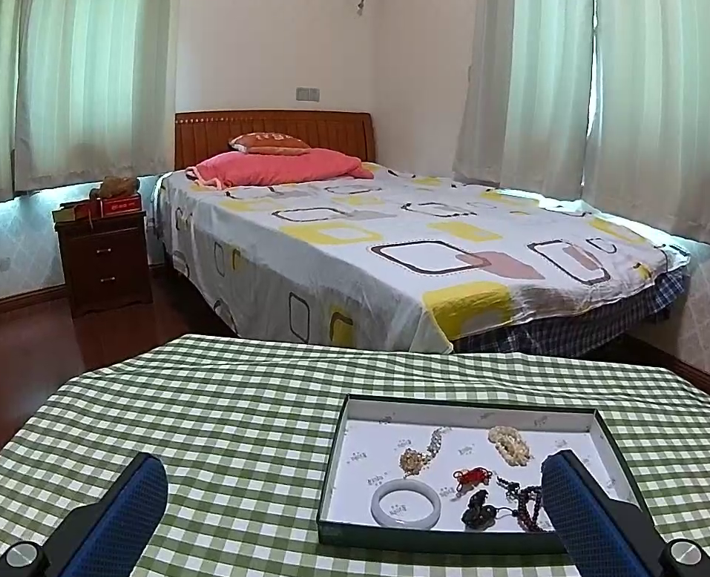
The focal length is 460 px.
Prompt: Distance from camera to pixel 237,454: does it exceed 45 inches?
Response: No

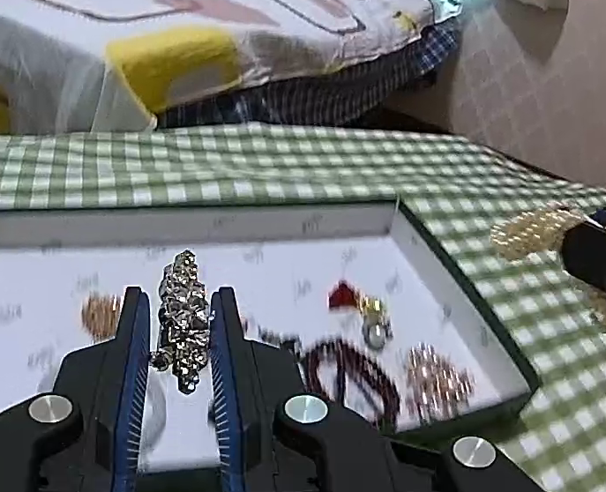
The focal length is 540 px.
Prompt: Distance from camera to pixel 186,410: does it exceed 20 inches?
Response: No

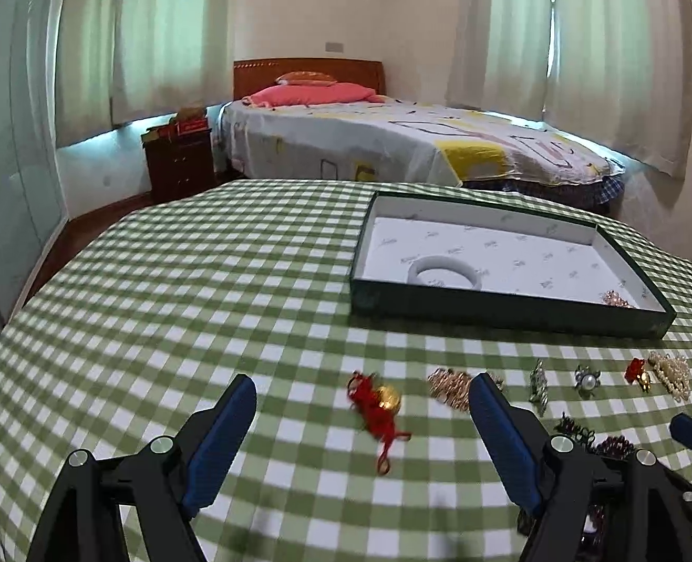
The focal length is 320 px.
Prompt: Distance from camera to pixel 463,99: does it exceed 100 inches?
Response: No

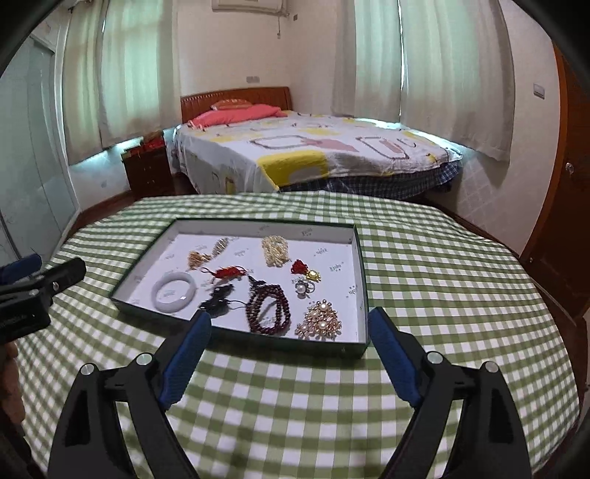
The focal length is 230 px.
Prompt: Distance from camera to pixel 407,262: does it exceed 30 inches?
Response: No

